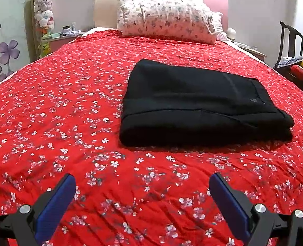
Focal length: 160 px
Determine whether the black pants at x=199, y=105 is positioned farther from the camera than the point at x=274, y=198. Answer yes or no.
yes
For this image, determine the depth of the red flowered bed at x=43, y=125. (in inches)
8.4 in from the camera.
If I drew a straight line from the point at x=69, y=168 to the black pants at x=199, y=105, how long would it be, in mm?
Somewhere around 189 mm.
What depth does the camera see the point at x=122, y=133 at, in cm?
Roughly 19.0 cm.
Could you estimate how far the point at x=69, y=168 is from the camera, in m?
Looks like 0.147 m.
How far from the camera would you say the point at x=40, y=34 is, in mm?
About 1324 mm.
